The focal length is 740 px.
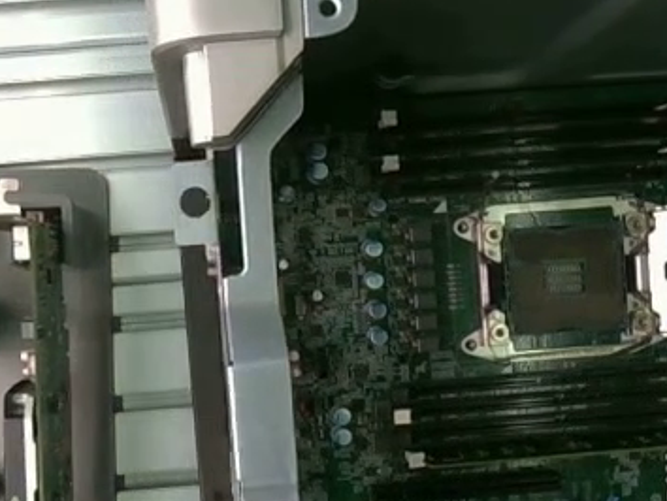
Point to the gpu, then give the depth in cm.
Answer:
(40, 375), 27.3 cm

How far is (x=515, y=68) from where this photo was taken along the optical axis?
350 mm

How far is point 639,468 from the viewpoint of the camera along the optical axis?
0.371m

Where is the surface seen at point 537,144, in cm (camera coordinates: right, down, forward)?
(9.5, -4.9, 37.3)

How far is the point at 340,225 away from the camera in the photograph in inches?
14.05

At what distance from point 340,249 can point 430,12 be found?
13.8 cm

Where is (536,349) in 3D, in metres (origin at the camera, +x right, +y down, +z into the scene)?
(0.095, 0.048, 0.366)

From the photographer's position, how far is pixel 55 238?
0.306 m

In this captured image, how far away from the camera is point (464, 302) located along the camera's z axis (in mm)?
363

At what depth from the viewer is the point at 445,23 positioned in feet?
0.846

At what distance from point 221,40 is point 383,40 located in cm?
10.2

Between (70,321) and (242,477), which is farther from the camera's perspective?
(70,321)

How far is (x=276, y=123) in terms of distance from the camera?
8.70 inches

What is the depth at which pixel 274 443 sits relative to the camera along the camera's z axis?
19.8cm

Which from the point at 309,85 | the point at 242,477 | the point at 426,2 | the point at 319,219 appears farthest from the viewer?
the point at 319,219

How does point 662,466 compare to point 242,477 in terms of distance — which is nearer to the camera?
point 242,477

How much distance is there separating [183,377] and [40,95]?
156 mm

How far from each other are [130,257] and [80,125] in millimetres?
69
